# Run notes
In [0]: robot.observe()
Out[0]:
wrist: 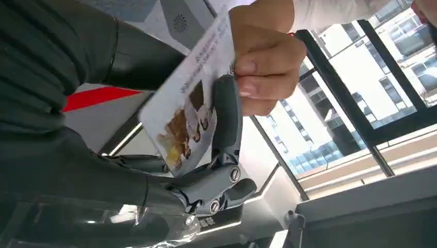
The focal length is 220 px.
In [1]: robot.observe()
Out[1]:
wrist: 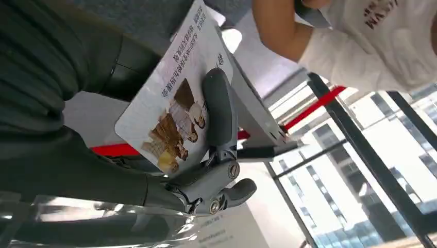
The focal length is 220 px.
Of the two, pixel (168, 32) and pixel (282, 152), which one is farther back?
That would be pixel (168, 32).

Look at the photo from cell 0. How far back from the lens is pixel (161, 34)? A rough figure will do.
That's 2.2 m.

